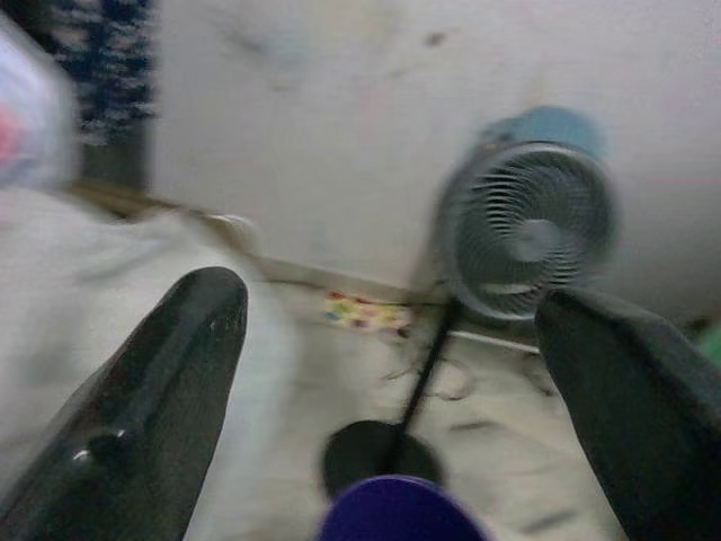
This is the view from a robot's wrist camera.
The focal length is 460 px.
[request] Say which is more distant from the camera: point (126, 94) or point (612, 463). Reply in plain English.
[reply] Between point (126, 94) and point (612, 463), the more distant from the lens is point (126, 94).
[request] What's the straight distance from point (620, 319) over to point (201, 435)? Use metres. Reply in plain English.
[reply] The direct distance between point (620, 319) and point (201, 435) works out to 0.072 m.
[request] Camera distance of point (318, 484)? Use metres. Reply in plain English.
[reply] From where the picture was taken, point (318, 484) is about 0.914 m away.
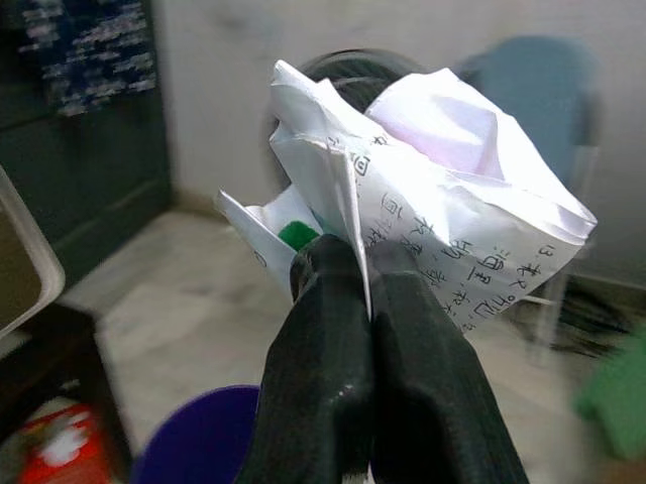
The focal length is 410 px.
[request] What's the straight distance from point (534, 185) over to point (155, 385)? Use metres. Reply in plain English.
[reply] The direct distance between point (534, 185) and point (155, 385) works out to 0.981 m.
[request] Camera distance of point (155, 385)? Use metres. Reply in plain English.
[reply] From where the picture was taken, point (155, 385) is about 0.914 m away.
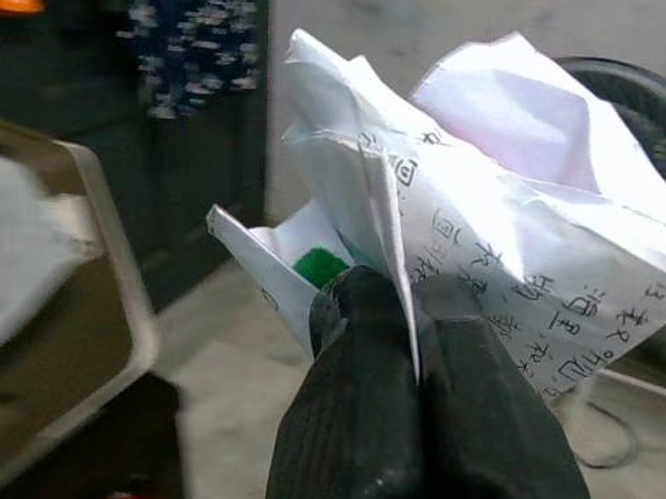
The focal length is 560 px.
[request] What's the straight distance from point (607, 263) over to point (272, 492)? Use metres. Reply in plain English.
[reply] The direct distance between point (607, 263) and point (272, 492) works out to 0.063 m.
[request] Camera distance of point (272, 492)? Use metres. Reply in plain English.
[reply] From where the picture was taken, point (272, 492) is about 0.058 m away.
